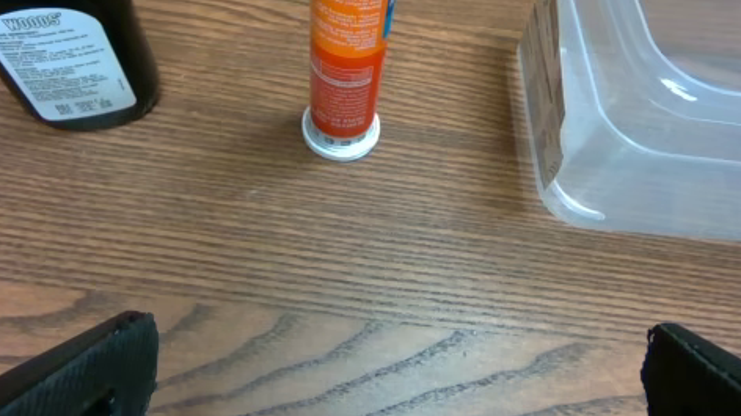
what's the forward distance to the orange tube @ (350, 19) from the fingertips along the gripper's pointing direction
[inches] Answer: The orange tube @ (350, 19) is 3.4 in ahead.
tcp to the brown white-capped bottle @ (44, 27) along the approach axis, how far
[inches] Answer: 3.7 in forward.
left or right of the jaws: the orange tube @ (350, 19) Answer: Left, that's it.
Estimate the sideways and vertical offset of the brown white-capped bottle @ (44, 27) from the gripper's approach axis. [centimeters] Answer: You'd move 11.4 cm to the left and 4.0 cm up.
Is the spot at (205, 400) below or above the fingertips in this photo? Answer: In the photo, the spot at (205, 400) is below the fingertips.
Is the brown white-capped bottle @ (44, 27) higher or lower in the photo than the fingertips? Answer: In the photo, the brown white-capped bottle @ (44, 27) appears higher than the fingertips.
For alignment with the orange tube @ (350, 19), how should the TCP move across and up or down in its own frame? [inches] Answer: The sideways and vertical offset from the gripper's axis to the orange tube @ (350, 19) is 0.6 in to the left and 1.7 in up.
